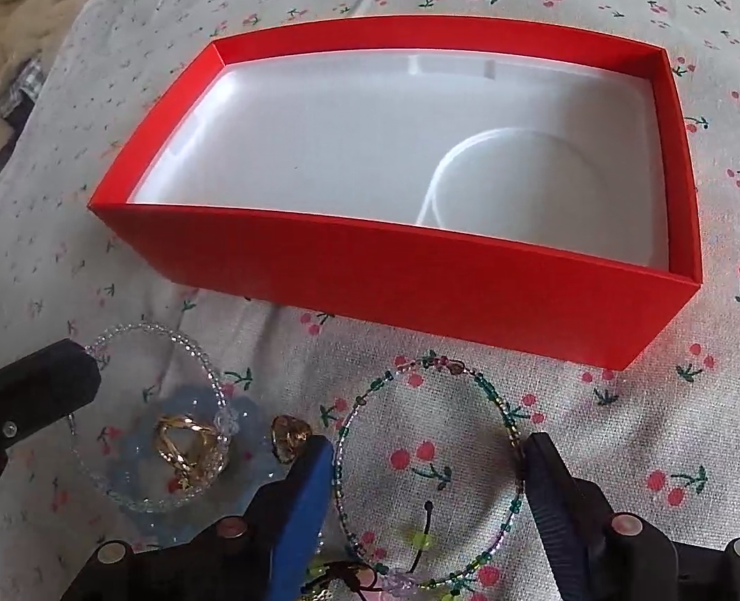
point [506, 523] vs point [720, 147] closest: point [506, 523]
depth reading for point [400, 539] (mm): 112
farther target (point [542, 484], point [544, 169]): point [544, 169]
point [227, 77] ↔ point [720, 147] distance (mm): 213
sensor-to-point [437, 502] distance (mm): 113
